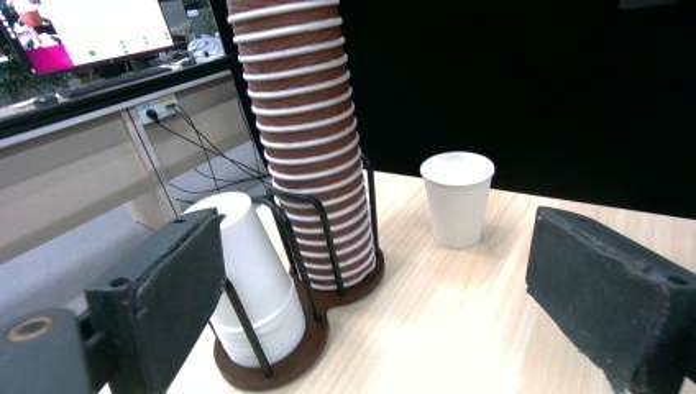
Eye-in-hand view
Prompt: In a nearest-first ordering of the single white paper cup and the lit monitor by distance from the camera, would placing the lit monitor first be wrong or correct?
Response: wrong

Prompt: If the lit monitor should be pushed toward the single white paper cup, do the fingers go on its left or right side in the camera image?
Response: left

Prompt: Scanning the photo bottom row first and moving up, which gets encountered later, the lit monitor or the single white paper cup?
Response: the lit monitor

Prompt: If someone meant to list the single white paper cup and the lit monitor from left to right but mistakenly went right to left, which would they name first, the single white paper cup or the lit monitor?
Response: the single white paper cup

